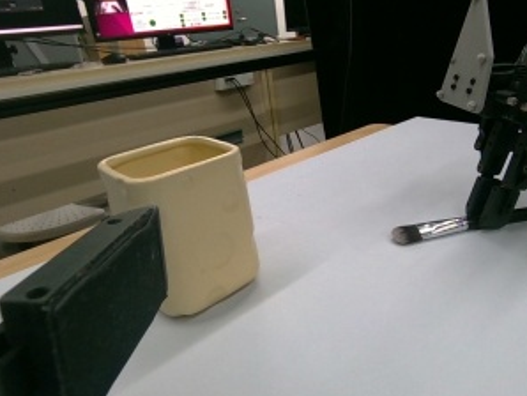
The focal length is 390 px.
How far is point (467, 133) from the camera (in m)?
0.61
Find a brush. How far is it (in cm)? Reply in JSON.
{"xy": [432, 228], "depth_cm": 34.2}
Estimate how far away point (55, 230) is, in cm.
168.7
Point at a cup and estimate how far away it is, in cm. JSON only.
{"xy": [183, 223], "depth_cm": 24.7}
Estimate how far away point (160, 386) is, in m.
0.22
